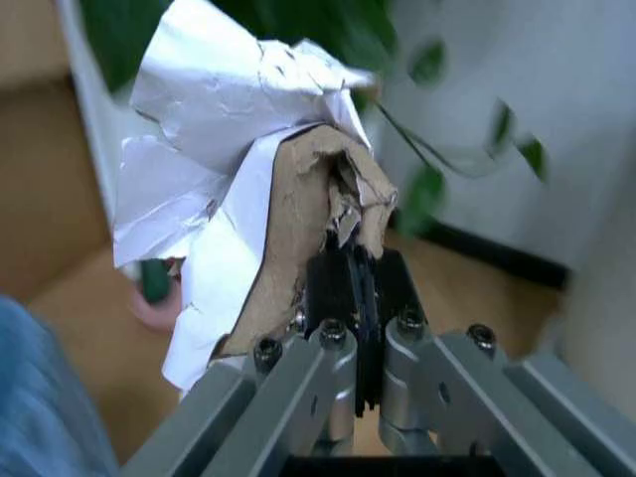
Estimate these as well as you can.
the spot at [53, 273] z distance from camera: 866 mm.
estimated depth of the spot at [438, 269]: 913 mm.
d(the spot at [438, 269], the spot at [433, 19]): 497 mm.
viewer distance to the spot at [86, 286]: 837 mm.
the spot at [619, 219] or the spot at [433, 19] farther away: The spot at [433, 19].
